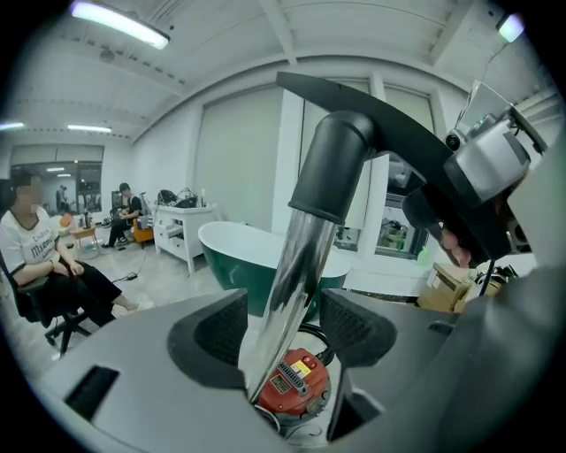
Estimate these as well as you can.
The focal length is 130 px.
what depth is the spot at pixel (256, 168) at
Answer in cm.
Around 157.6 cm.
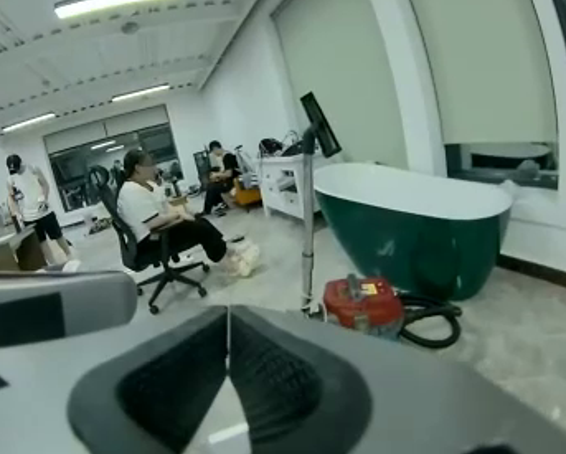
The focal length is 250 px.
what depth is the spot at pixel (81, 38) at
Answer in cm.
Around 167.6 cm.
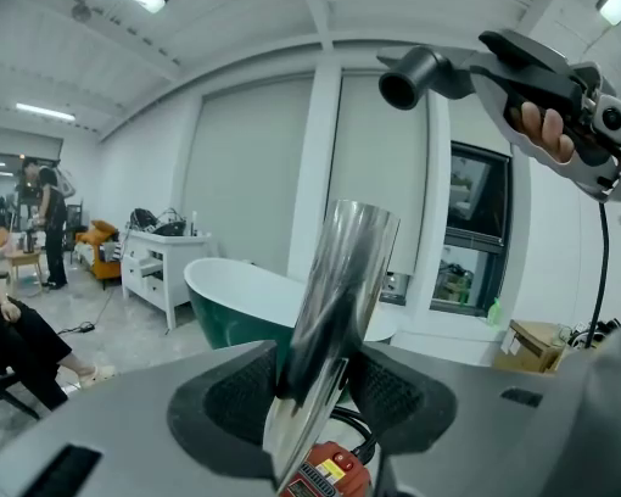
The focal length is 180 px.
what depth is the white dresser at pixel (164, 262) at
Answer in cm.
Around 120.9 cm.
